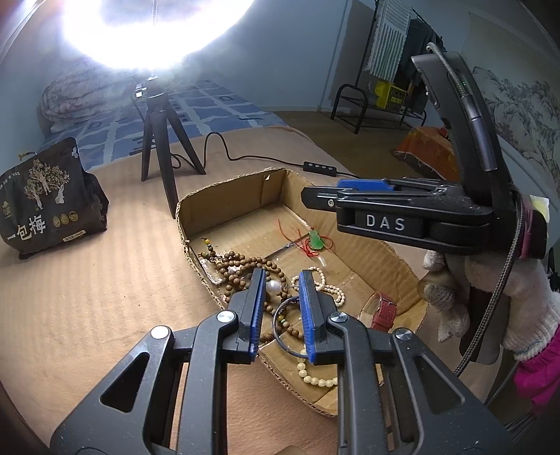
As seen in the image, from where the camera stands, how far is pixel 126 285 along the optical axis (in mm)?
198

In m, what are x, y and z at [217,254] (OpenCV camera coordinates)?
(-0.075, 0.039, 0.247)

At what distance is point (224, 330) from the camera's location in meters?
0.072

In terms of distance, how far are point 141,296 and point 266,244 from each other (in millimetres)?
167

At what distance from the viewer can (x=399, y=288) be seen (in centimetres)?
21.5

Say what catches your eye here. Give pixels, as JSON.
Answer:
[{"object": "wooden bead strand", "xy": [244, 263]}]

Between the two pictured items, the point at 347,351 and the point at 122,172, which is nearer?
the point at 347,351

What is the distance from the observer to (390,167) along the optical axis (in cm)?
128.5

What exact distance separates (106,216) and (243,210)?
22.8 cm

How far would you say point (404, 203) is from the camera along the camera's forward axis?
87 millimetres

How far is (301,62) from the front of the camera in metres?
1.459

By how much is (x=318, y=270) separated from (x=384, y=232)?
0.168m

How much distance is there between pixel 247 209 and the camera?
0.985 ft

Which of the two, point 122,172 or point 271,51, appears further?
point 271,51

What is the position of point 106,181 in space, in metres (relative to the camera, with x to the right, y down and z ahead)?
(-0.340, -0.077, 0.313)

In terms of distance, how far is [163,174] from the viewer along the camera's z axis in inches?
10.51

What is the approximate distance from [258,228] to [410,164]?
5.041 feet
